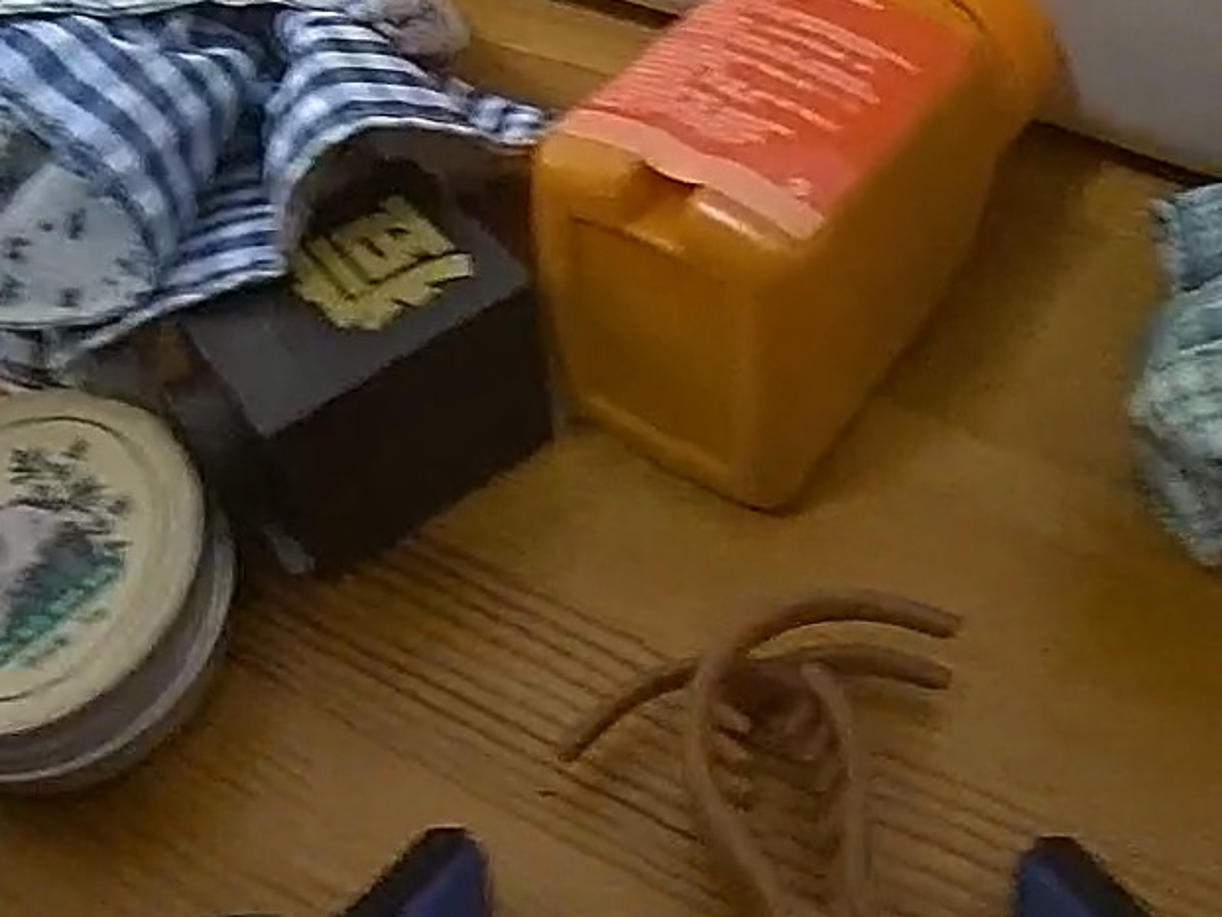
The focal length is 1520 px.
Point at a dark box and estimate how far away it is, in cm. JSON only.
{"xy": [339, 404], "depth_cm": 16.9}
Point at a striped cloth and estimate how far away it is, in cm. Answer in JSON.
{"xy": [87, 85], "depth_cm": 16.7}
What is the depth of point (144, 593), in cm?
16.6
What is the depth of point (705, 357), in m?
0.173
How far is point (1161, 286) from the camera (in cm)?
22.1
